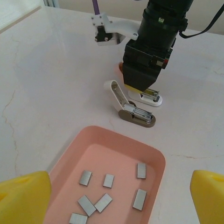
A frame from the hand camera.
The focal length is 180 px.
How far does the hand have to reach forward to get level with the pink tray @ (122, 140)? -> 0.157 metres
